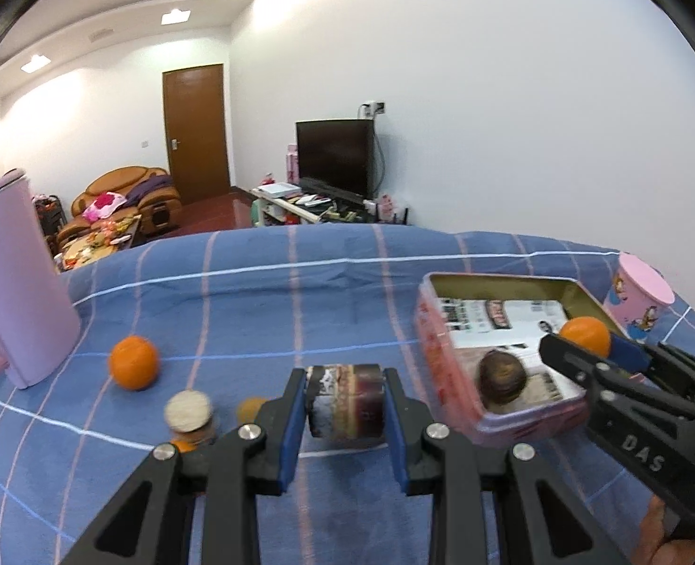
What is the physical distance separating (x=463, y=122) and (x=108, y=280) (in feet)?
4.34

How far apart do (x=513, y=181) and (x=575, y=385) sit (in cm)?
104.4

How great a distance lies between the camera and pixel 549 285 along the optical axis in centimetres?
26.2

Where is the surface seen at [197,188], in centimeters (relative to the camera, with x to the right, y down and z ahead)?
(-212.7, -138.5, 359.7)

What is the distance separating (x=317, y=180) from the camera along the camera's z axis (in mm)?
1827

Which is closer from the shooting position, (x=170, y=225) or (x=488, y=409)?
(x=488, y=409)

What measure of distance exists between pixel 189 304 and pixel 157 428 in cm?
13.2

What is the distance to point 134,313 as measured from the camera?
0.25 meters

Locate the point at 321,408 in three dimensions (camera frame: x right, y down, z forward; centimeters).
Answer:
(-1.0, 4.8, 10.2)

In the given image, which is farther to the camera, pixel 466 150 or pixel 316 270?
pixel 466 150

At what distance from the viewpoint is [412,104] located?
48.26 inches

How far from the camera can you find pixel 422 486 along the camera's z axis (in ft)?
0.20

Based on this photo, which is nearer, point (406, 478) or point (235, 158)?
point (406, 478)

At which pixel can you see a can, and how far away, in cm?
(345, 400), 10.2 cm

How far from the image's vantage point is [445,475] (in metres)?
0.06

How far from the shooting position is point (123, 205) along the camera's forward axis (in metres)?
2.35

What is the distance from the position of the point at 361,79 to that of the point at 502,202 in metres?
1.10

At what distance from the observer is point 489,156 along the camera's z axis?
1022 mm
